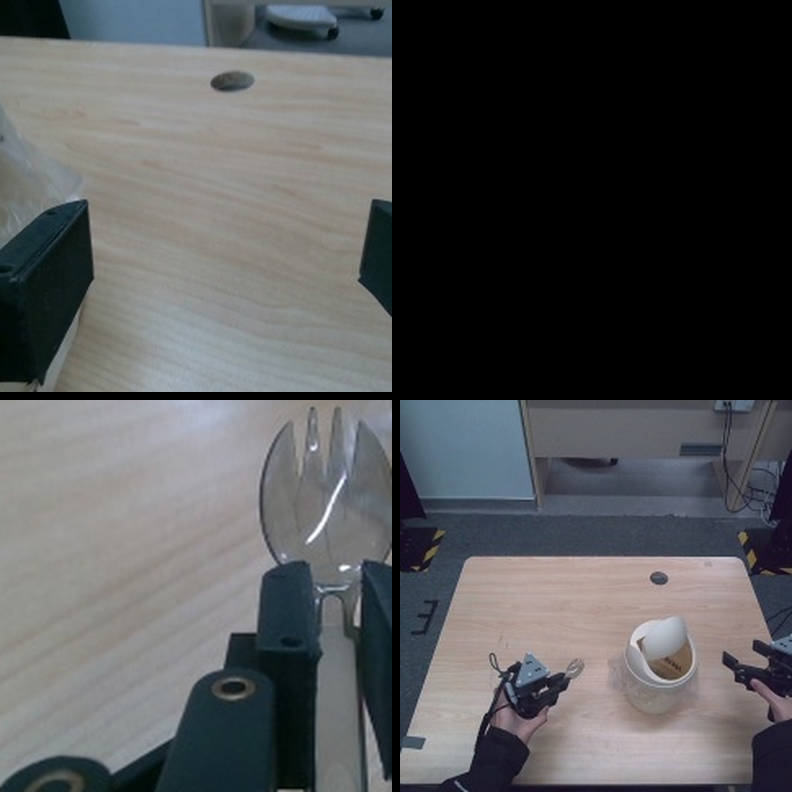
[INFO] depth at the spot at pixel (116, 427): 26.2 centimeters
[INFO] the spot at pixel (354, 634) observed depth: 10.4 centimeters
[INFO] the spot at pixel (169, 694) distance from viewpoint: 18.1 centimeters
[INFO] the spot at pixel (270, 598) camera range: 9.2 centimeters
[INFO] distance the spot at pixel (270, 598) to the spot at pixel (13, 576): 14.7 centimeters
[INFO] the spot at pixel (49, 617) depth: 20.2 centimeters
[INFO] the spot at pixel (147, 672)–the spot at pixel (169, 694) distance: 1.1 centimeters
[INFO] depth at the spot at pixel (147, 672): 18.6 centimeters
